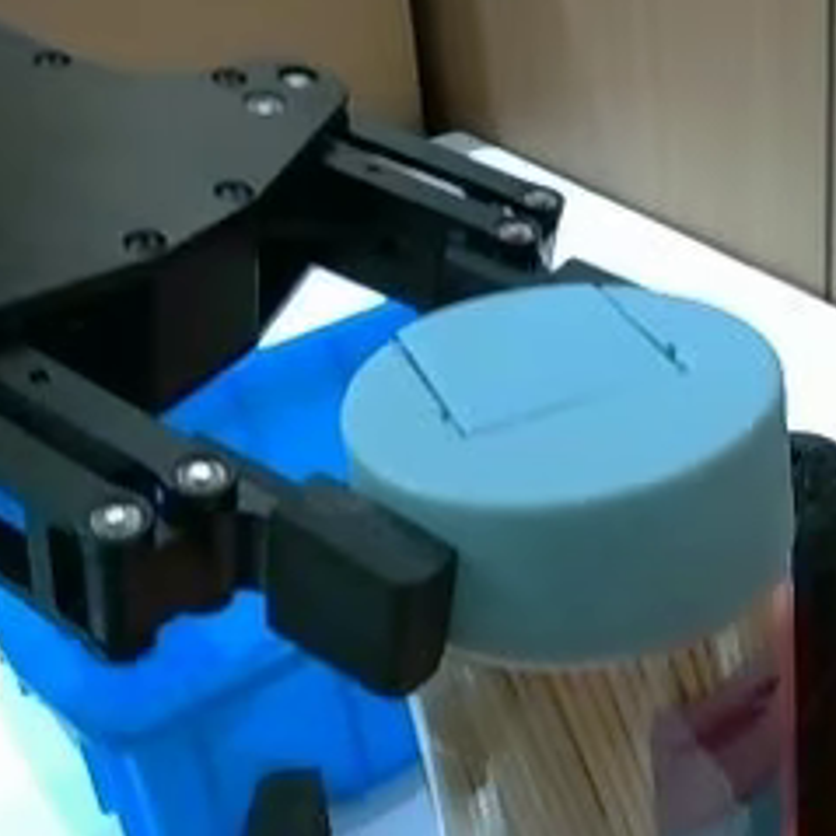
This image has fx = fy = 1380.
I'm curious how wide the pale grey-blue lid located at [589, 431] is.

That'd be about 4.4 cm.

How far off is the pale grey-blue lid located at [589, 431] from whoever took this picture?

About 14.2 cm.

